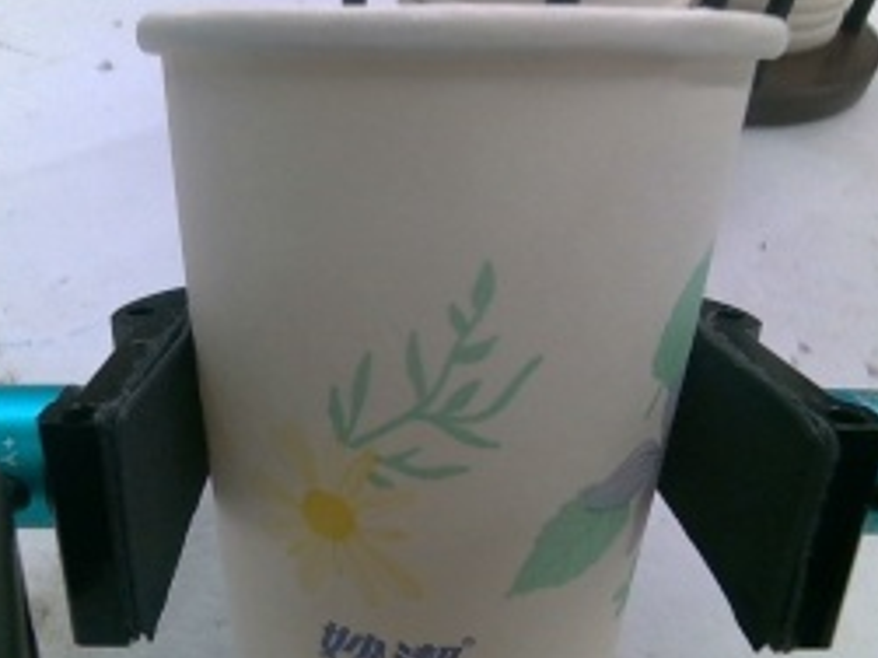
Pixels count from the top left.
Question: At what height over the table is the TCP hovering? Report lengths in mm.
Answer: Approx. 34 mm.

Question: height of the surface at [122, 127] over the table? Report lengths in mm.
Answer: Approx. 0 mm.

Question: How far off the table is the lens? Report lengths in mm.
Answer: Approx. 117 mm.

